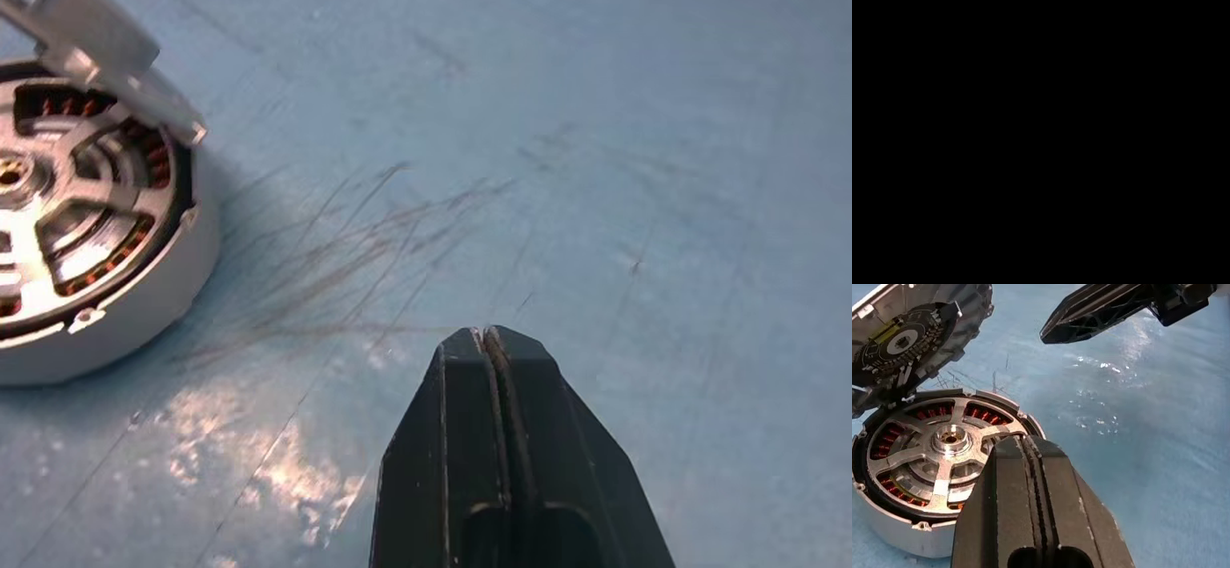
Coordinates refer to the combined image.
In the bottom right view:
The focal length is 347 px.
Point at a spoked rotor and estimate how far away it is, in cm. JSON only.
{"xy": [946, 456], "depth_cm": 16.6}
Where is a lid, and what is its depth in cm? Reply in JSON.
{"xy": [900, 337], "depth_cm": 15.1}
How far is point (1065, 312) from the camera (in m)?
0.224
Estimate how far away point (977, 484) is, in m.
0.078
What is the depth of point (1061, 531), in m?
0.063
